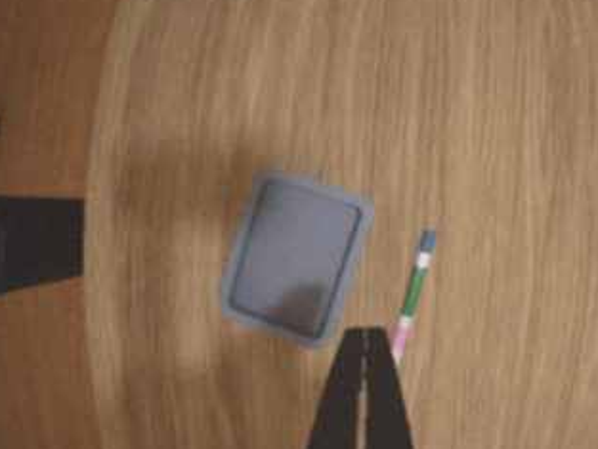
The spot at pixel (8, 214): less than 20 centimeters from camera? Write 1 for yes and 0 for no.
0
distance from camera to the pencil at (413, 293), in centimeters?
25.5 centimeters
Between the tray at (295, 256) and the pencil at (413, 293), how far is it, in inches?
3.1 inches
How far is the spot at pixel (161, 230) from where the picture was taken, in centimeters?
29.4 centimeters
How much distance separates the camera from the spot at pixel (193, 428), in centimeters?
29.5 centimeters
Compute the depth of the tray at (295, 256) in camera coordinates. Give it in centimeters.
27.3 centimeters
